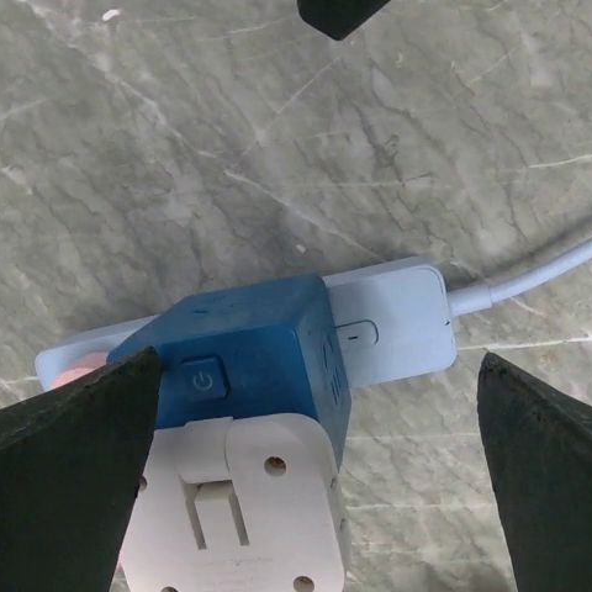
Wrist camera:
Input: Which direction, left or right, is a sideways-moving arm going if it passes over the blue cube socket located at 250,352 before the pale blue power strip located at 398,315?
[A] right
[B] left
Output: [A]
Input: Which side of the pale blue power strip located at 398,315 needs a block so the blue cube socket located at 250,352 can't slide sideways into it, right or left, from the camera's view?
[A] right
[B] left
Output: [B]
